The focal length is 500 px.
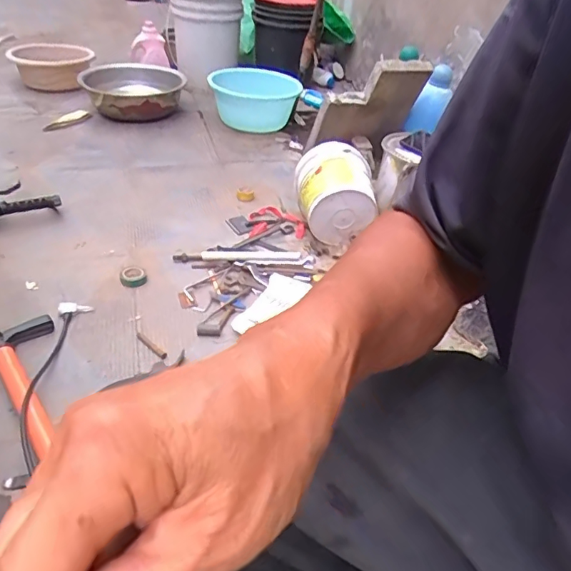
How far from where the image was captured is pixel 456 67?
150.5cm

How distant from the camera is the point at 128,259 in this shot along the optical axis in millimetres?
1159

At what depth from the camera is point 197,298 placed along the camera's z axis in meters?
1.085

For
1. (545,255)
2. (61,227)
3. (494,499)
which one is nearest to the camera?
(545,255)

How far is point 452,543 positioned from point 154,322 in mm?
797

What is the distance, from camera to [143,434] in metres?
0.134

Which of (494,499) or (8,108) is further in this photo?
(8,108)

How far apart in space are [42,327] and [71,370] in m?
0.128

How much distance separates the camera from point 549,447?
268 mm

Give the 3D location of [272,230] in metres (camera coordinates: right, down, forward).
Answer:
(-0.035, -0.148, 1.328)

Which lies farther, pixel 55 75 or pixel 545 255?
pixel 55 75

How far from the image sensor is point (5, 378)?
0.852 m

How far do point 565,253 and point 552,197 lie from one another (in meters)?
0.028

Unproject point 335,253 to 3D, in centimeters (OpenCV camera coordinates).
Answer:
(12.9, -8.3, 126.8)

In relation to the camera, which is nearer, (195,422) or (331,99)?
(195,422)

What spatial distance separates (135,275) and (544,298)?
988 mm

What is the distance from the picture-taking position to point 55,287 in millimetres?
1052

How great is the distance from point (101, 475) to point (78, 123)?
6.109 feet

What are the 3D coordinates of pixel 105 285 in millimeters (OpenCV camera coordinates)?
(-394, -1, 1087)

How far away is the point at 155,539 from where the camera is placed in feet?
0.440

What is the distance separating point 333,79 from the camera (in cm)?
225.5

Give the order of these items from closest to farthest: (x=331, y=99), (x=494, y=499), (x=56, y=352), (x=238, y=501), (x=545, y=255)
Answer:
(x=238, y=501) < (x=545, y=255) < (x=494, y=499) < (x=56, y=352) < (x=331, y=99)

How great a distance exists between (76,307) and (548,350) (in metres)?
0.926
